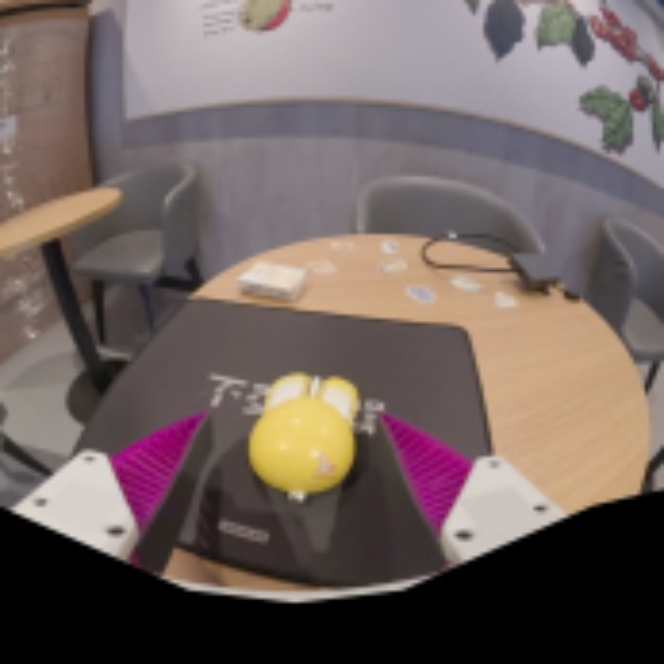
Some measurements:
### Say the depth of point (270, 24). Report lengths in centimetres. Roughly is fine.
About 88 cm.

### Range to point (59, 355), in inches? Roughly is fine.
Looks like 52 in.

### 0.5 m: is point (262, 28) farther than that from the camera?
Yep

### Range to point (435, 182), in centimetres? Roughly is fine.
Close to 105 cm.

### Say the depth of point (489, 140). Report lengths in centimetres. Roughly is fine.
Close to 108 cm.

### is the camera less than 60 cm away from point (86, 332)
Nope

